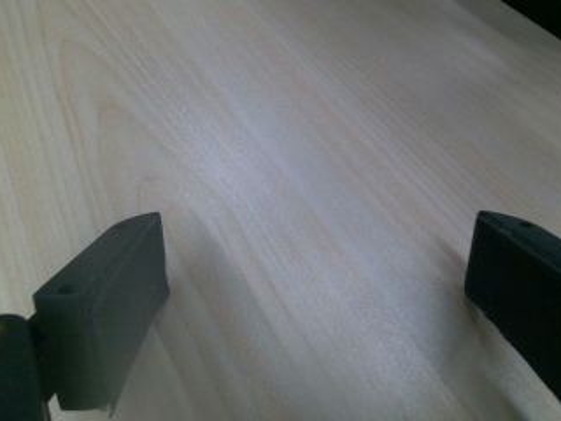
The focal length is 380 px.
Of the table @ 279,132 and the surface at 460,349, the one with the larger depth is the table @ 279,132.
